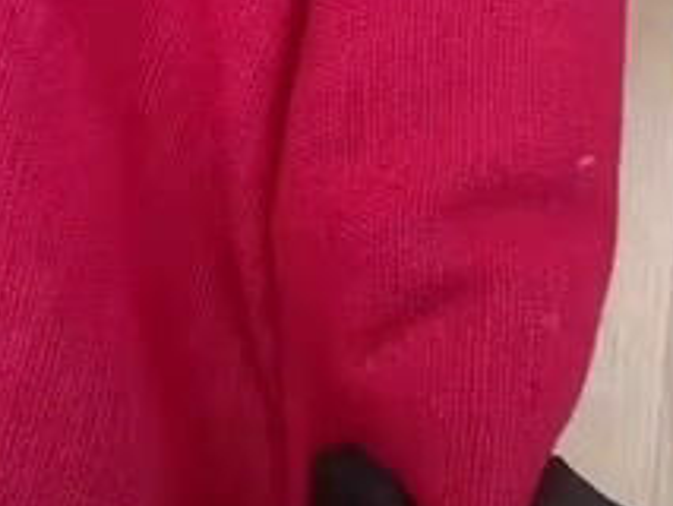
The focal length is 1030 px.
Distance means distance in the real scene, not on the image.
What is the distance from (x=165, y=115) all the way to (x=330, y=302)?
0.106 ft

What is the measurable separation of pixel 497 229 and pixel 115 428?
0.046m

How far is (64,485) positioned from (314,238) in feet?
0.121

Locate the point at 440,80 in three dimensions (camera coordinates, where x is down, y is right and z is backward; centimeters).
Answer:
(-1.6, 1.0, -9.8)

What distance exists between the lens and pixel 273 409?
107 millimetres

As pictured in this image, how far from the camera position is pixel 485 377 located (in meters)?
0.089

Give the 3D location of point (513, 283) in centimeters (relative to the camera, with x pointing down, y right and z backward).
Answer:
(0.3, 1.6, -9.3)

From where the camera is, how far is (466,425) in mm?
88

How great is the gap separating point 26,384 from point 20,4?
4.2cm

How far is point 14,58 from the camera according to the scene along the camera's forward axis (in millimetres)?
115

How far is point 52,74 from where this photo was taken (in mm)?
116

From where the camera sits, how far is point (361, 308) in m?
0.094

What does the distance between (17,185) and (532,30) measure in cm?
5.6

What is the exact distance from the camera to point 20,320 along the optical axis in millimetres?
108

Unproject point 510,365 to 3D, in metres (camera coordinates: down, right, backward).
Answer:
(0.010, 0.015, -0.090)

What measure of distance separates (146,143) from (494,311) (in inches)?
1.79

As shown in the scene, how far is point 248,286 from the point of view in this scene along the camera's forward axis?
110mm

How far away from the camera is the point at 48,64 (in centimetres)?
11.6
